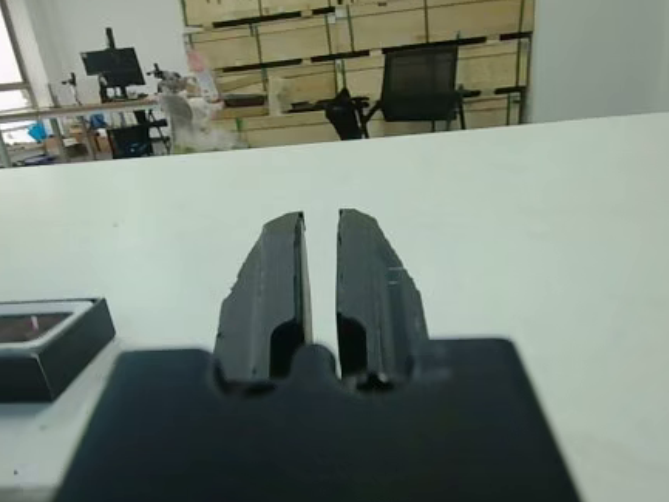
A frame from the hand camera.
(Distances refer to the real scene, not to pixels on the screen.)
**Work out how far the spot at pixel (549, 295) is from the spot at pixel (209, 196).**
About 34.7 centimeters.

**How far away does the spot at pixel (555, 170) sit from the point where this was shot?**
That's 42.9 centimeters.

**Tell me the distance between the camera and the spot at pixel (285, 170).**
It's roughly 54.9 centimeters from the lens.

**What is the distance between the camera and the spot at pixel (105, 272)?**
That's 29.9 centimeters.

**100 centimeters: is the spot at pixel (535, 91) farther than that from the camera?**
Yes.

**What depth does the camera see the spot at pixel (209, 196) at?**
46.6 centimeters or so.

**Please tell me whether the spot at pixel (603, 48) or the spot at pixel (549, 295) is farther from the camera.**
The spot at pixel (603, 48) is the farther one.

